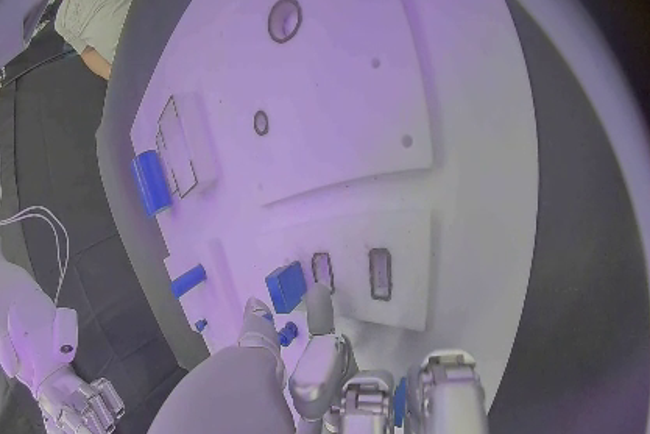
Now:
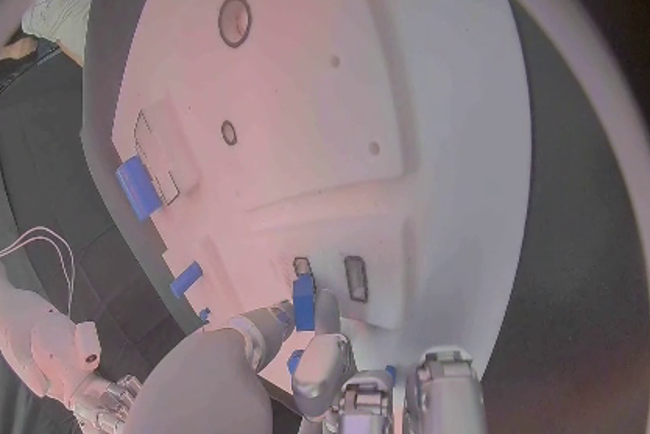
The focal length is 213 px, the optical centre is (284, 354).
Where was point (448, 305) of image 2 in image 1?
[469, 301]
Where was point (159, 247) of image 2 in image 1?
[161, 251]
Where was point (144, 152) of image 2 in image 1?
[165, 142]
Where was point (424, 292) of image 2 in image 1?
[446, 289]
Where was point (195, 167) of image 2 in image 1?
[216, 161]
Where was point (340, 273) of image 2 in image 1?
[363, 269]
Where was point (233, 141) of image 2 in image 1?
[263, 131]
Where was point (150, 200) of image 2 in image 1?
[161, 197]
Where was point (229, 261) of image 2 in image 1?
[237, 264]
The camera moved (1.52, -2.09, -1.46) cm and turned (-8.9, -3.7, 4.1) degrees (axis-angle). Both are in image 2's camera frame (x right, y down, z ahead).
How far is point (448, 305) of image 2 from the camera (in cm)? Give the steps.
In image 1: (469, 301)
Lens distortion: too large to triangulate
Depth by eye ≈ 8.6 cm
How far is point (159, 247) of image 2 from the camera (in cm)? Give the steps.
In image 1: (161, 251)
Lens distortion: too large to triangulate
Depth by eye ≈ 31.5 cm
